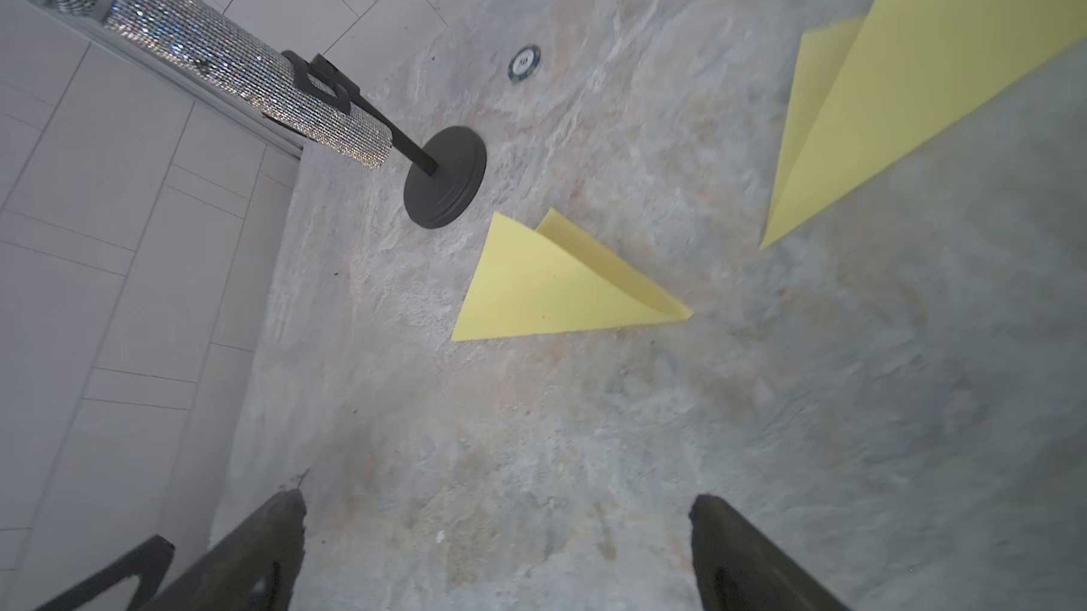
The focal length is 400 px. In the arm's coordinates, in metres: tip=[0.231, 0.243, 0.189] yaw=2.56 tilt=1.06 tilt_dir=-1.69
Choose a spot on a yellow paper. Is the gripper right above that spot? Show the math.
Yellow paper: at (941, 69)
Going straight down, the gripper lands at: (701, 496)
Gap right in the picture ≈ 0.151 m
Gap up in the picture ≈ 0.183 m
Picture right, in the arm's axes = (cos(yaw), sin(yaw)) = (cos(2.56), sin(2.56)) = (-0.836, 0.549)
Picture up, in the arm's axes = (-sin(yaw), cos(yaw)) = (-0.549, -0.836)
Move = gap right · picture right + gap up · picture up = 0.151 · (-0.836, 0.549) + 0.183 · (-0.549, -0.836) = (-0.227, -0.070) m
New position = tip + move = (0.231, 0.243) + (-0.227, -0.070) = (0.004, 0.173) m
Distance to move = √((-0.227)² + (-0.070)²) = 0.238 m
Lined up (within 0.02 m)? 0.238 ≥ 0.02, so no
